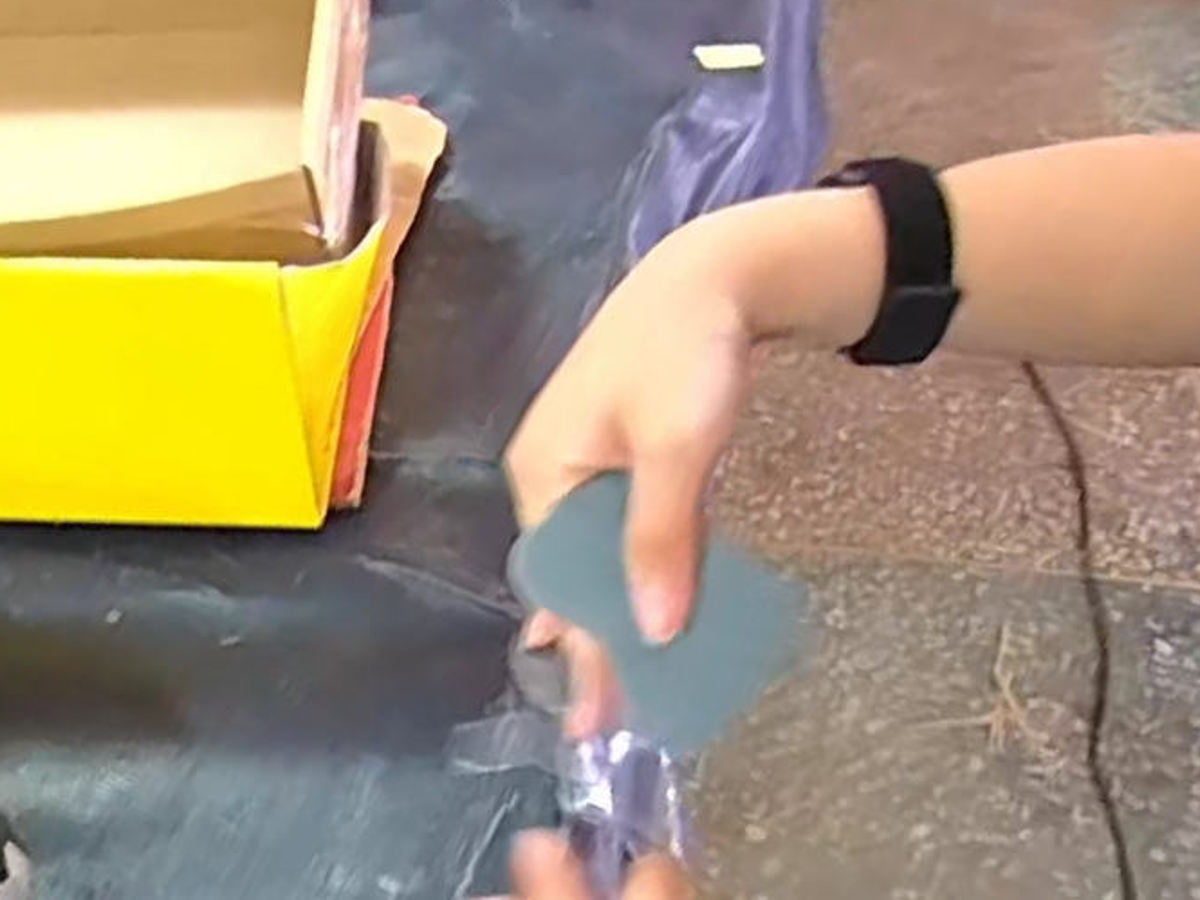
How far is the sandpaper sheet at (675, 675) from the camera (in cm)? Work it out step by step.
Edge pixels: (564, 495), (756, 701)
True size ≈ 8.0 cm
Size in pixels = √((756 − 564)² + (701 − 495)²) = 282 px
Focal length ≈ 1250 px
Distance = focal length × true size / size in pixels = 1250 × 8.0 / 282 = 35.5 cm
